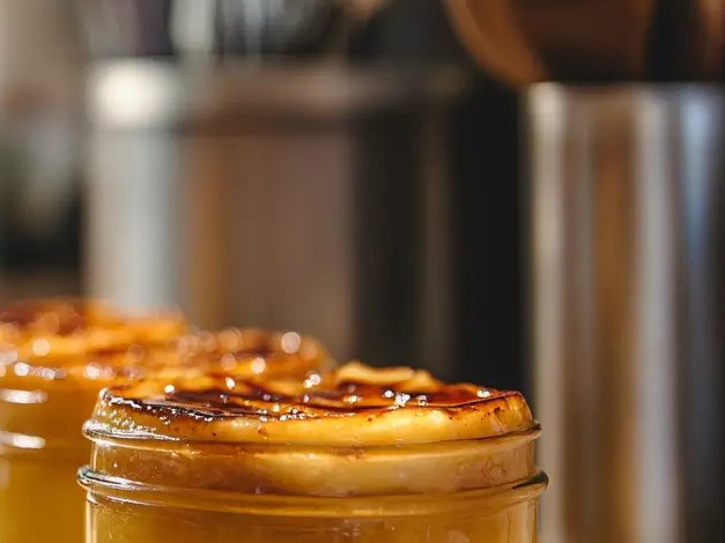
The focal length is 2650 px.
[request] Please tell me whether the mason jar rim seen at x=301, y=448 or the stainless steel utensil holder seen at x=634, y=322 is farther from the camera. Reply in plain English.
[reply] It's the stainless steel utensil holder.
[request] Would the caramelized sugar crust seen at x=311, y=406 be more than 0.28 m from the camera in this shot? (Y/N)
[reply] Y.
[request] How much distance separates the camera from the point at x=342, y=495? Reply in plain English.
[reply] 0.495 m or so.
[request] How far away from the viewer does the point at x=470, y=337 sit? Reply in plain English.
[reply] The depth is 0.893 m.
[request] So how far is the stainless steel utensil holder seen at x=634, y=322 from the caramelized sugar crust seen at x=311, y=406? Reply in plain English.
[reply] Best guess: 0.193 m.
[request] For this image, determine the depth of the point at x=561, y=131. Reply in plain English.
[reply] Its depth is about 0.694 m.
